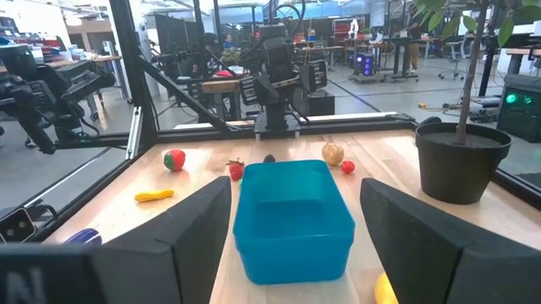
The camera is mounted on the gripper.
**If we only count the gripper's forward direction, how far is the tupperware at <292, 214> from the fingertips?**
26.2 cm.

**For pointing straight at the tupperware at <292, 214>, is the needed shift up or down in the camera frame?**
Down.

